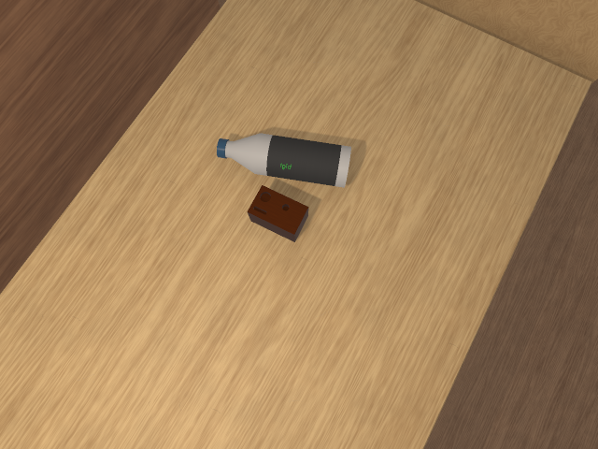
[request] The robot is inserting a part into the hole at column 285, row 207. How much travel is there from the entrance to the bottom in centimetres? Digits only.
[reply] 0.9
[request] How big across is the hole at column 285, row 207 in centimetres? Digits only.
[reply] 1.0
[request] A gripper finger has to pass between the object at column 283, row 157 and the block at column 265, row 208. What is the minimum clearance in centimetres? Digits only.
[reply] 2.4
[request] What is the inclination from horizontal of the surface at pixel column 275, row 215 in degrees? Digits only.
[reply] 0
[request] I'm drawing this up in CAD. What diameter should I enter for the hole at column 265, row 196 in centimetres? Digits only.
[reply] 1.6
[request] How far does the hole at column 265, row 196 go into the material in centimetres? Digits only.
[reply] 0.7
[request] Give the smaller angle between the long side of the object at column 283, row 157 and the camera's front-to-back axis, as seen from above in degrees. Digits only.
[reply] 80
